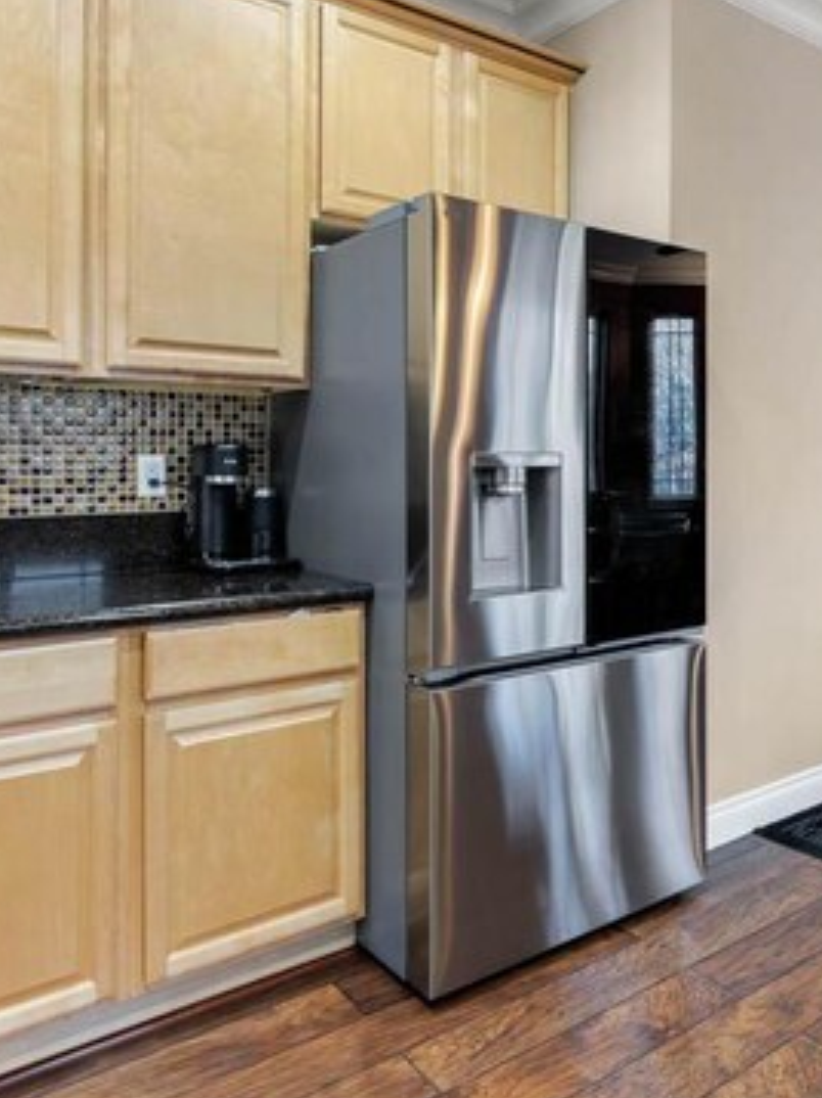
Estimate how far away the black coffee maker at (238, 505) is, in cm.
246.5
